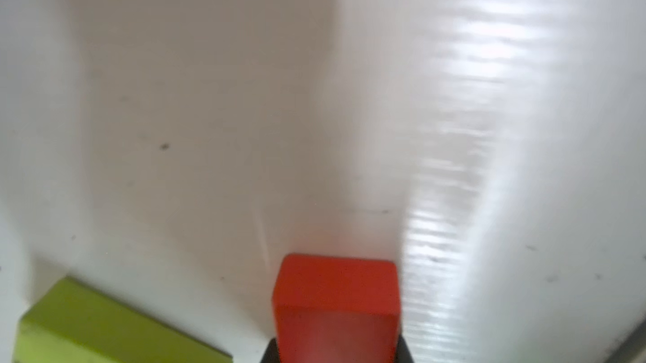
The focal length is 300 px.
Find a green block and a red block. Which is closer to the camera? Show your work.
Green block: at (85, 343), depth ≈ 9.0 cm
Red block: at (337, 303), depth ≈ 7.0 cm
Depths: 7.0 < 9.0
Answer: red block
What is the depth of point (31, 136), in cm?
6.9
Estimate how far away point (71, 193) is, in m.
0.08
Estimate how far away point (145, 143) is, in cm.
6.8
